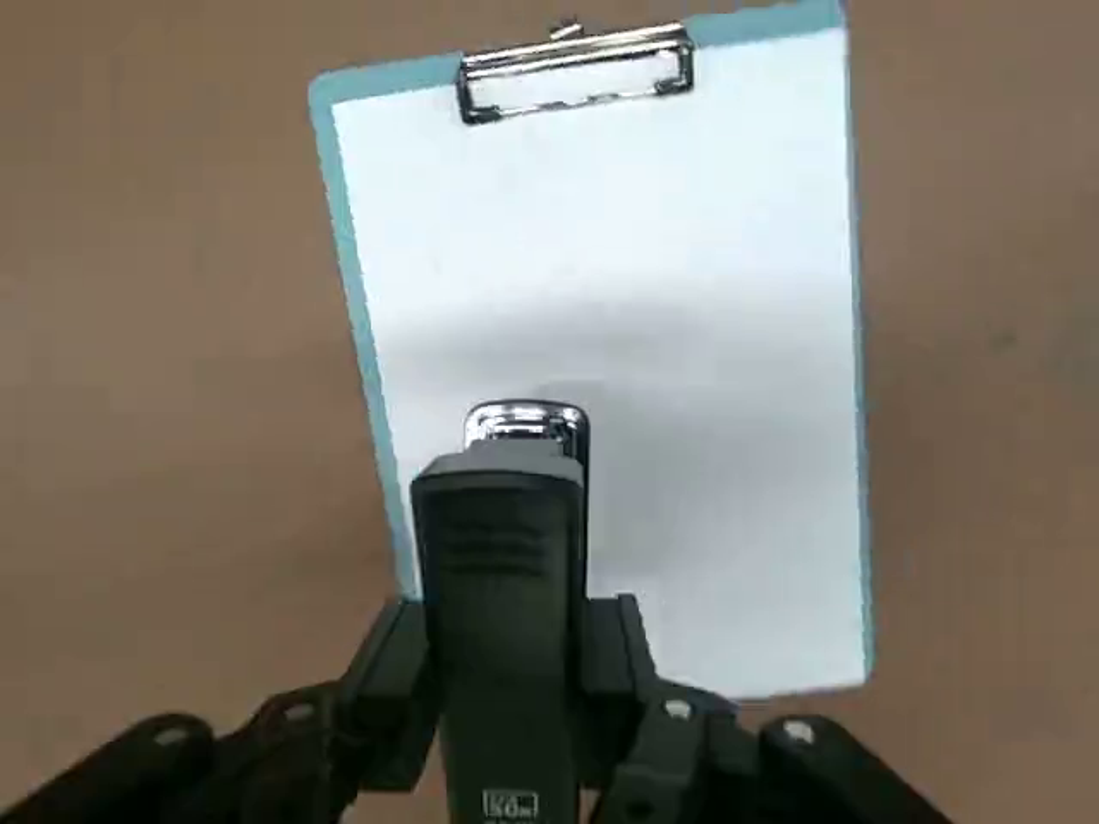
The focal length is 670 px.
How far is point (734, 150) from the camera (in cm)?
27.6
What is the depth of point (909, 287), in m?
0.289
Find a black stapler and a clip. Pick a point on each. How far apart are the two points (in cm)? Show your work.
Black stapler: pixel (498, 593), depth ≈ 12.2 cm
Clip: pixel (576, 72), depth ≈ 27.0 cm
Offset across the image ≈ 17.4 cm
Depth offset = 27.0 − 12.2 = 14.8 cm
Distance = √(offset across the image² + depth offset²) = √(17.4² + 14.8²) = 22.8 cm
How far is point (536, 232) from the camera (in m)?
0.284
